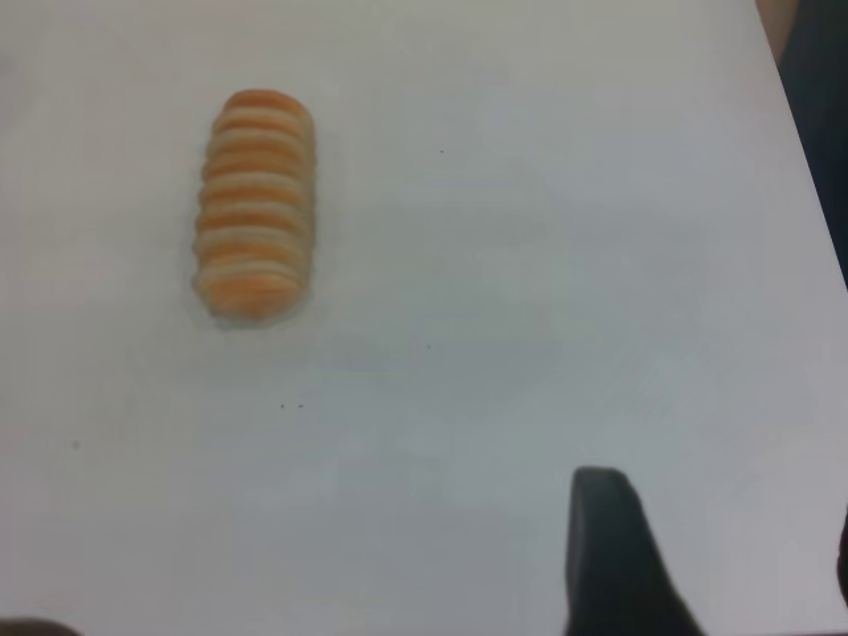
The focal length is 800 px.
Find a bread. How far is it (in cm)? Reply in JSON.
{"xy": [255, 204], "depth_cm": 44.0}
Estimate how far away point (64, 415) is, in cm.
43.0
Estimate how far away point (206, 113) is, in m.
0.522
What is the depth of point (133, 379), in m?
0.440
